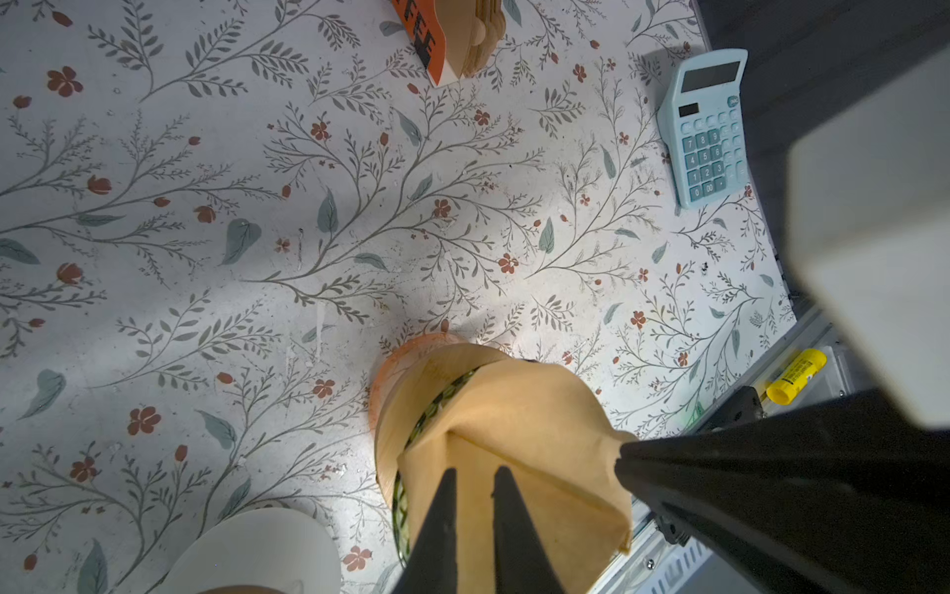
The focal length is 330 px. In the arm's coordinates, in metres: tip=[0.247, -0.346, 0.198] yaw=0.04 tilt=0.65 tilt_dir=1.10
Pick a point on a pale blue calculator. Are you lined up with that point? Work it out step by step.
Pale blue calculator: pixel (700, 110)
Spot straight below the gripper: (390, 388)
Error right in the image: about 0.329 m
Error up in the image: about 0.271 m
Image right, in the arm's axes = (cos(yaw), sin(yaw)) = (cos(0.04), sin(0.04)) = (0.999, 0.040)
Image up, in the arm's axes = (-sin(yaw), cos(yaw)) = (-0.040, 0.999)
Move = error right * image right + error up * image up = 0.329 * (0.999, 0.040) + 0.271 * (-0.040, 0.999) = (0.318, 0.284) m
New position = tip + move = (0.247, -0.346) + (0.318, 0.284) = (0.565, -0.062) m
Distance to move = sqrt(0.318^2 + 0.284^2) = 0.426 m
Lined up (within 0.02 m)? 0.426 >= 0.02, so no
